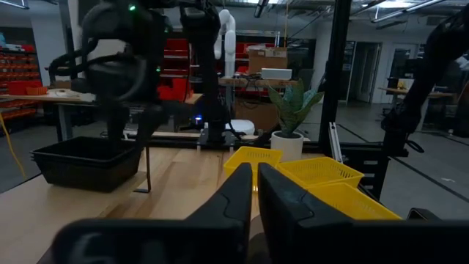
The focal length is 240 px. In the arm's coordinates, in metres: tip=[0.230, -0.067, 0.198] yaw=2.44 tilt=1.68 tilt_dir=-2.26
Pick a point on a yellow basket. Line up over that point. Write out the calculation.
Yellow basket: pixel (338, 194)
Spot straight below the gripper: below the picture
Error right in the picture: about 0.199 m
Error up in the picture: about 0.319 m
Picture right, in the arm's axes = (cos(yaw), sin(yaw)) = (cos(2.44), sin(2.44)) = (-0.764, 0.645)
Picture up, in the arm's axes = (-sin(yaw), cos(yaw)) = (-0.645, -0.764)
Move = error right * picture right + error up * picture up = 0.199 * (-0.764, 0.645) + 0.319 * (-0.645, -0.764) = (-0.358, -0.115) m
Goal = tip + move = (0.230, -0.067) + (-0.358, -0.115) = (-0.128, -0.182) m
Distance to move = sqrt((-0.358)^2 + (-0.115)^2) = 0.376 m
Lined up before the move (within 0.02 m)? 0.376 >= 0.02, so no
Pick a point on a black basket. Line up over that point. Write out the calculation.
Black basket: pixel (82, 163)
Spot straight below the gripper: below the picture
Error right in the picture: about -0.259 m
Error up in the picture: about 0.264 m
Picture right, in the arm's axes = (cos(yaw), sin(yaw)) = (cos(2.44), sin(2.44)) = (-0.764, 0.645)
Picture up, in the arm's axes = (-sin(yaw), cos(yaw)) = (-0.645, -0.764)
Move = error right * picture right + error up * picture up = -0.259 * (-0.764, 0.645) + 0.264 * (-0.645, -0.764) = (0.028, -0.369) m
Goal = tip + move = (0.230, -0.067) + (0.028, -0.369) = (0.258, -0.436) m
Distance to move = sqrt(0.028^2 + (-0.369)^2) = 0.370 m
Lined up before the move (within 0.02 m)? 0.370 >= 0.02, so no
